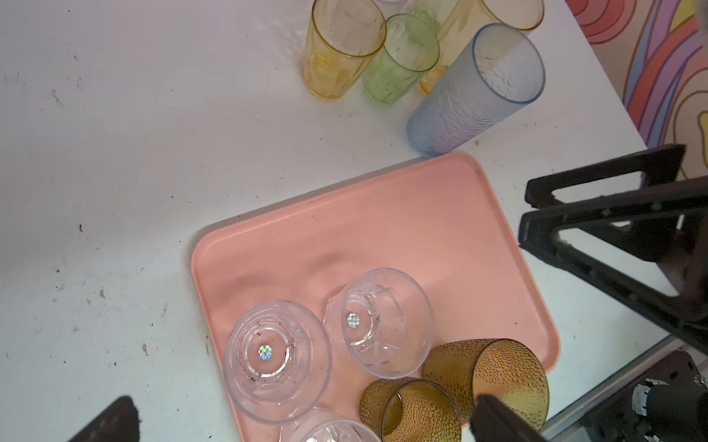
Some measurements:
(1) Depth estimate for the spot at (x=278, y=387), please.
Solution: Roughly 31.9 cm
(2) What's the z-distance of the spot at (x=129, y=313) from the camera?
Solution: Roughly 29.5 cm
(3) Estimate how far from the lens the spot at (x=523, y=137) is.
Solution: Roughly 53.7 cm
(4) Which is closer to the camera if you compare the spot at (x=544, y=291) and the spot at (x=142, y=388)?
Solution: The spot at (x=142, y=388)
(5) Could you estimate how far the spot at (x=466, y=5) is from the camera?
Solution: Roughly 39.0 cm
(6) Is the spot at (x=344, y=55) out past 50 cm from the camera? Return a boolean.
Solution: False
